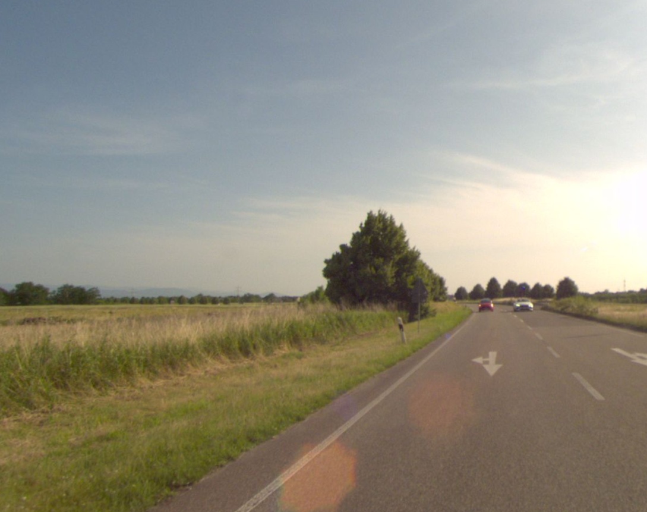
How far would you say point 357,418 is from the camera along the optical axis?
7979 millimetres

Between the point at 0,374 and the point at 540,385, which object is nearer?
the point at 540,385

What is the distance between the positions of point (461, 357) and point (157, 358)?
743 centimetres

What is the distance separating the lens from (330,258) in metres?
46.3

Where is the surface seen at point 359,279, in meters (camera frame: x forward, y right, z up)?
(44.12, 3.15, -1.80)

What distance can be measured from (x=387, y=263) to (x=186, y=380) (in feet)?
104

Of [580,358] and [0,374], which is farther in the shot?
[580,358]

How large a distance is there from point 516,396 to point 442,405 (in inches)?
52.0

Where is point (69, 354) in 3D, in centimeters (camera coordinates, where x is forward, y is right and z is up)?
(1151, -423, -181)

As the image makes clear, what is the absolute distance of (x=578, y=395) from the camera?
8.02m

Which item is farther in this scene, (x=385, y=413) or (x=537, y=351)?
(x=537, y=351)

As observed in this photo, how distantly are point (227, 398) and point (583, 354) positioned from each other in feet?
30.5

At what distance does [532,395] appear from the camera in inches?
335

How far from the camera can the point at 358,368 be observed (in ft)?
43.2

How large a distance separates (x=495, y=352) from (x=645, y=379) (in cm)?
656

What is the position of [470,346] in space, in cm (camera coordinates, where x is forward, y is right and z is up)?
(1800, 502, -305)

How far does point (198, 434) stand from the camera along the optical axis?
23.0 ft

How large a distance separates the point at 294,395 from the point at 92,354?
4.19 m

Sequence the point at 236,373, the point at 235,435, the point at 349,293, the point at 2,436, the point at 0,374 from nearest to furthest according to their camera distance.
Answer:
the point at 235,435 → the point at 2,436 → the point at 0,374 → the point at 236,373 → the point at 349,293

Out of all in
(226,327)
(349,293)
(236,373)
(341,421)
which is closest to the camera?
(341,421)

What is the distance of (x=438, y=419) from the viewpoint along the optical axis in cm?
732

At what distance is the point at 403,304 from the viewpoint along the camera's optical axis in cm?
4345

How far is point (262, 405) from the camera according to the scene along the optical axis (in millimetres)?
8822
